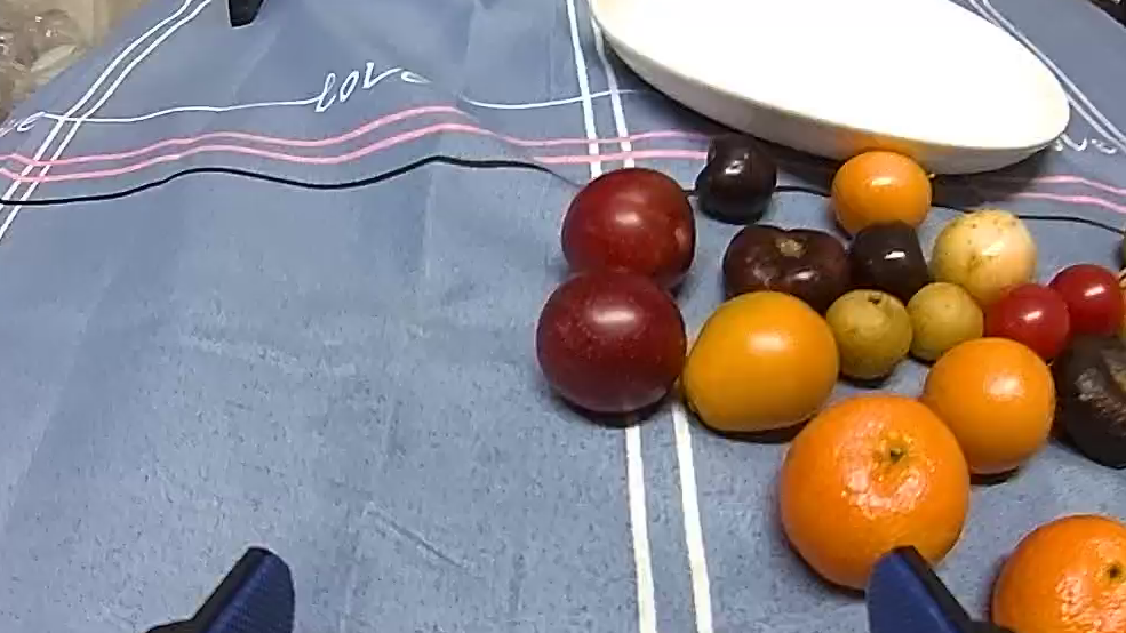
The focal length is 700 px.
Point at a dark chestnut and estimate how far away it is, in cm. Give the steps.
Position in the image: (805, 262)
Edges: (725, 254), (850, 276)
Apparent size = √((850 - 725)² + (276 - 254)²) = 127 px
Real size ≈ 4.0 cm
Depth = focal length · real size / apparent size = 700 · 4.0 / 127 = 22.0 cm
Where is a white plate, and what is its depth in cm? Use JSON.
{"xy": [837, 61], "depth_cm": 34.2}
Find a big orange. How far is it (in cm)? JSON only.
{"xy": [875, 473], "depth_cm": 13.6}
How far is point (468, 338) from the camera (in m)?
0.208
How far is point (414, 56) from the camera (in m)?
0.345
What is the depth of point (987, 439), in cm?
15.9
